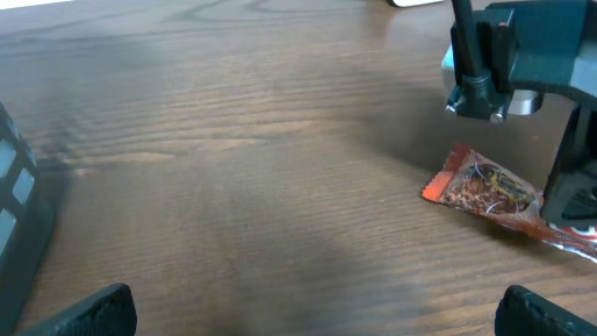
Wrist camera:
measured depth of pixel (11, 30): 46 centimetres
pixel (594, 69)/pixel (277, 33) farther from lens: pixel (277, 33)
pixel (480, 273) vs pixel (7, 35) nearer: pixel (480, 273)
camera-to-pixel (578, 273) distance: 22 centimetres
